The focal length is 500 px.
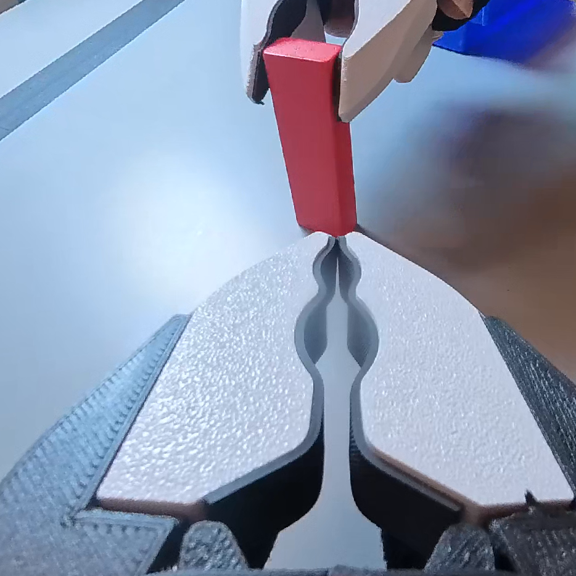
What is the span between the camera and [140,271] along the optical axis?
25.4 cm

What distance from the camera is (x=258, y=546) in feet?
0.25

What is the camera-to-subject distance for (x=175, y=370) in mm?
87

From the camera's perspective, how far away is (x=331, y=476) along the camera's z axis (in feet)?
0.56

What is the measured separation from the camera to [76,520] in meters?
0.07

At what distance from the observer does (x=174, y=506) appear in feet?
0.22

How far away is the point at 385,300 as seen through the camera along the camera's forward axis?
10.0 centimetres

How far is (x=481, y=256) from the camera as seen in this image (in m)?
0.22

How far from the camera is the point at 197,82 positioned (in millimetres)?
380

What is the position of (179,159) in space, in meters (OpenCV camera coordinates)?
(-0.064, -0.080, 0.314)

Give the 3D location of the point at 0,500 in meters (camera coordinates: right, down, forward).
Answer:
(-0.036, 0.027, 0.069)
